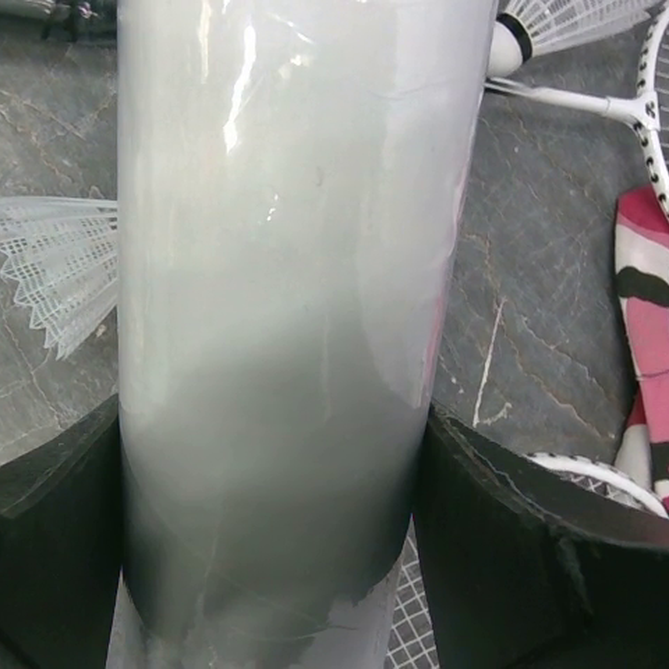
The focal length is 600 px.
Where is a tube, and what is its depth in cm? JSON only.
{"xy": [300, 101], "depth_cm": 8.3}
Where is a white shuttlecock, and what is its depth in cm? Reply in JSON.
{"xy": [57, 230], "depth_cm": 24.8}
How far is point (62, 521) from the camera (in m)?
0.091
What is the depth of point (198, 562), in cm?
10.7
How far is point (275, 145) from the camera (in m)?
0.085
